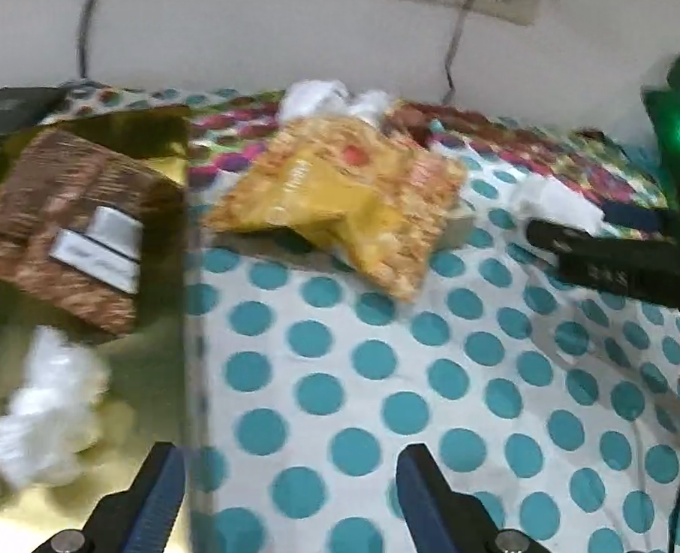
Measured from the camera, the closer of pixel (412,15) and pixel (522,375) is pixel (522,375).
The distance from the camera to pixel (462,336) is 26 centimeters.
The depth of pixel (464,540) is 7 centimeters.
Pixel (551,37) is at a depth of 41 centimeters.
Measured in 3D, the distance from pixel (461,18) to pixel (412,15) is 5 centimeters.
